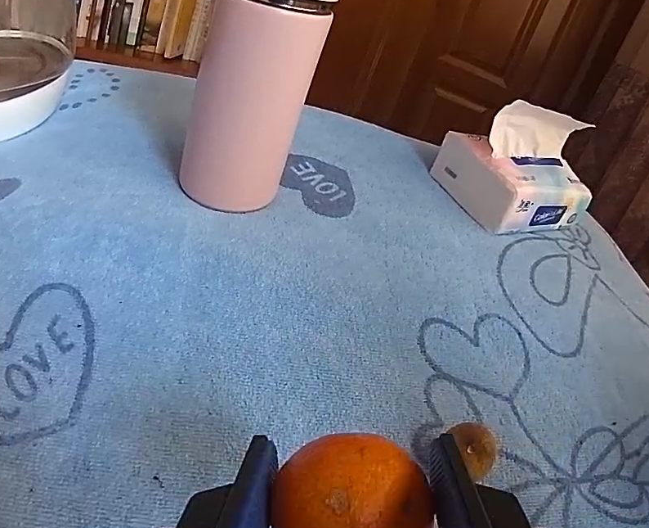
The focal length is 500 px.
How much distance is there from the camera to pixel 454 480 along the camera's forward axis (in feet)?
0.311

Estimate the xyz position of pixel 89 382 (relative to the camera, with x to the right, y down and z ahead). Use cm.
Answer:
(-9.1, 4.3, 17.5)

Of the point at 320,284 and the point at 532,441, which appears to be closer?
the point at 532,441

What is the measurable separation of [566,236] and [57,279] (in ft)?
1.367

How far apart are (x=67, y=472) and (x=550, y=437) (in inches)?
8.70

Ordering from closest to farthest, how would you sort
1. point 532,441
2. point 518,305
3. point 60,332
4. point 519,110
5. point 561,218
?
point 60,332 < point 532,441 < point 518,305 < point 519,110 < point 561,218

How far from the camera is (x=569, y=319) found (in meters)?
0.317

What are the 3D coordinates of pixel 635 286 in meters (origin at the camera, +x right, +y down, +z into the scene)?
(0.291, 0.015, 0.407)

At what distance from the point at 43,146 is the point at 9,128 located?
30 millimetres

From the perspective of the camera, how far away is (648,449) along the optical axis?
0.790 feet

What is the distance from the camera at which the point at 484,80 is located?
117.6 centimetres

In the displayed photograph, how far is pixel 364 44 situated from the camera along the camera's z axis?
1172 mm

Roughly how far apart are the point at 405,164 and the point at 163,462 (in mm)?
335

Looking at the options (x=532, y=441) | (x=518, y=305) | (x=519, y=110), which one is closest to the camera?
(x=532, y=441)

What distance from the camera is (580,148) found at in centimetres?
100.0

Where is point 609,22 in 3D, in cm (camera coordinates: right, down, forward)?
(70.9, -64.3, 103.1)

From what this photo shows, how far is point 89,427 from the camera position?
0.161m

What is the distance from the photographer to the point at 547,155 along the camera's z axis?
0.416 m

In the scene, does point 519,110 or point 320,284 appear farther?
point 519,110

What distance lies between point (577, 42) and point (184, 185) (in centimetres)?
118.8

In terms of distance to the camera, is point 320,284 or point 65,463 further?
point 320,284

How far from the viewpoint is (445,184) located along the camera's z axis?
1.387ft

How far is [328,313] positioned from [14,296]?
15.1 cm
